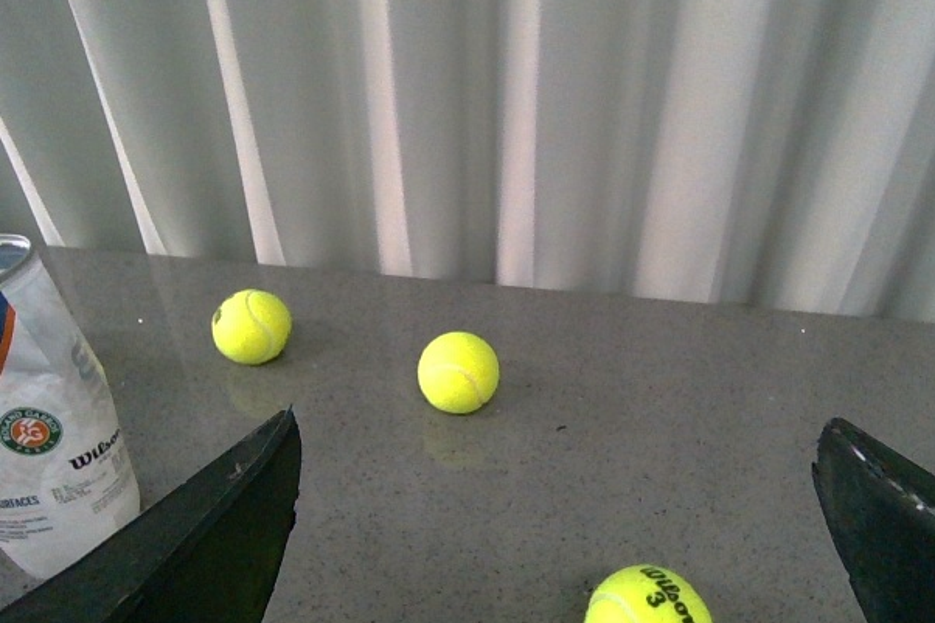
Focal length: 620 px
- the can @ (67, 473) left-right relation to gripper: left
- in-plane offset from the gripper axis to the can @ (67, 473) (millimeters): 242 to the left; 181 down
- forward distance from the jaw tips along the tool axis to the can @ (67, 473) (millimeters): 162
